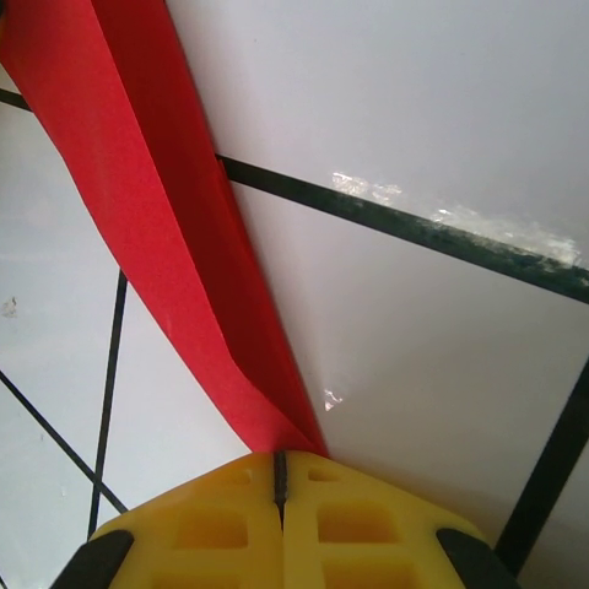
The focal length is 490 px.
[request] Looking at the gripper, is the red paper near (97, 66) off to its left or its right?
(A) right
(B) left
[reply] (B)
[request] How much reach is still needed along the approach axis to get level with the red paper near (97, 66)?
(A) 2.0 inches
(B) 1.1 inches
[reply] (A)
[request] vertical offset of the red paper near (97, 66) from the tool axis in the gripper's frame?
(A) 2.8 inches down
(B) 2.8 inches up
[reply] (B)
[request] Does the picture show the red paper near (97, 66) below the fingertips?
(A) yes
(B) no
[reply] (B)
